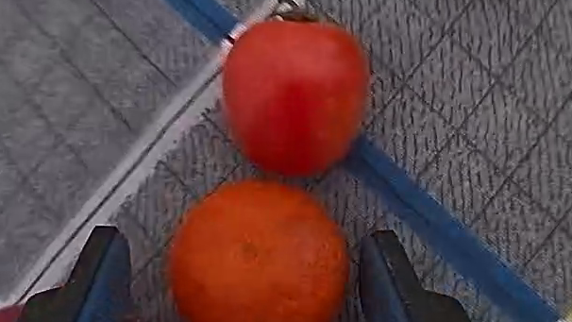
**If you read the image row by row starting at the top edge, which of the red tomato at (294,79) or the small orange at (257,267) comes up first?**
The red tomato

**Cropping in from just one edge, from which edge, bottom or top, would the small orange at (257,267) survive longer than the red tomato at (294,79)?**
Top

